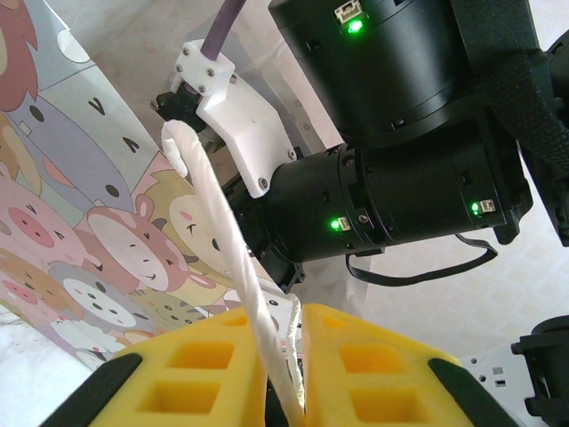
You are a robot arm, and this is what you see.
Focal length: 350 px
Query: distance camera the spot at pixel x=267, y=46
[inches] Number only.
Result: 7.5
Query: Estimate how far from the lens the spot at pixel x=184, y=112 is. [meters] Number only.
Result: 0.172
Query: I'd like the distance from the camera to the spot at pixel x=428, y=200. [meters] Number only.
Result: 0.139
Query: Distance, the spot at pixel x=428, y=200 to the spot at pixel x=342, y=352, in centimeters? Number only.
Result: 9.1
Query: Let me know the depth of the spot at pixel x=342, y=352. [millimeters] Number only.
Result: 68
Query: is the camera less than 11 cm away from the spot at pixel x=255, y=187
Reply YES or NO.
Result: NO
